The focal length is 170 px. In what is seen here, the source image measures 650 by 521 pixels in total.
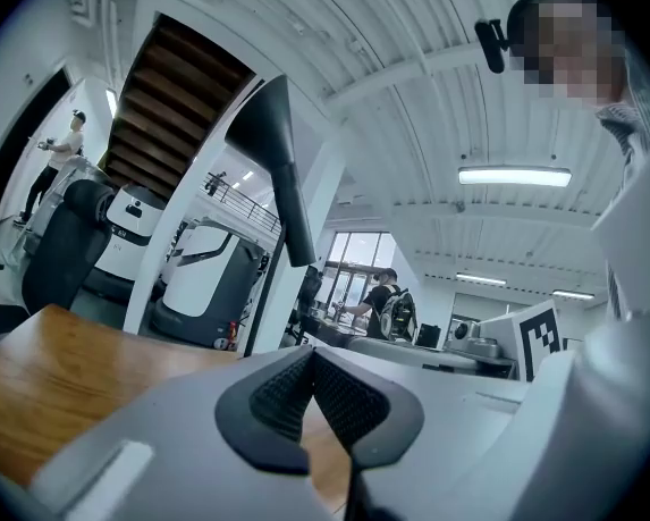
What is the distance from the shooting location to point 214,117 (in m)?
1.319

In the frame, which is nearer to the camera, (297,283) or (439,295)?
(297,283)

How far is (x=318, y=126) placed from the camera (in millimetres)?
1506

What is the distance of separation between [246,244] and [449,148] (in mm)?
2259

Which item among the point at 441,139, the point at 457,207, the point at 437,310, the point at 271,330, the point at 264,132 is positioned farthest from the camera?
the point at 437,310

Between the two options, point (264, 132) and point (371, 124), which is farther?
point (371, 124)

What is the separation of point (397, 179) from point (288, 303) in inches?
85.78

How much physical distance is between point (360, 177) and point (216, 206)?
19.714 ft

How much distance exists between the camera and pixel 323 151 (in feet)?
5.175

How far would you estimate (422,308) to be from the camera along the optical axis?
5273 millimetres

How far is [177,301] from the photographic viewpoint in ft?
3.455

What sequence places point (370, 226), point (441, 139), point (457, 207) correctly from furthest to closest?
point (370, 226) > point (457, 207) > point (441, 139)

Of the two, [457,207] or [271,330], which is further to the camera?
[457,207]

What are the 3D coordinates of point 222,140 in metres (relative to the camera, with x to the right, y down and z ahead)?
(-0.719, -0.880, 0.966)

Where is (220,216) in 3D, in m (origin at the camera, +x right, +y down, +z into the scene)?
(-4.024, -1.755, 5.857)

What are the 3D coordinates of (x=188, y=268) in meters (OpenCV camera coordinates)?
(-1.070, 0.058, 1.116)

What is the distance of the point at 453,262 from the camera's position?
3.599 meters

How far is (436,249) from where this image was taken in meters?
3.614

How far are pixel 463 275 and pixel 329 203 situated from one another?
169.47 inches

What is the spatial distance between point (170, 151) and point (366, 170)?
2557 mm

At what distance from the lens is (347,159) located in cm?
173.9

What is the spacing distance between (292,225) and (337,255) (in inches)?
308.09

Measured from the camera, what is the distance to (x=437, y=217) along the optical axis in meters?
2.340
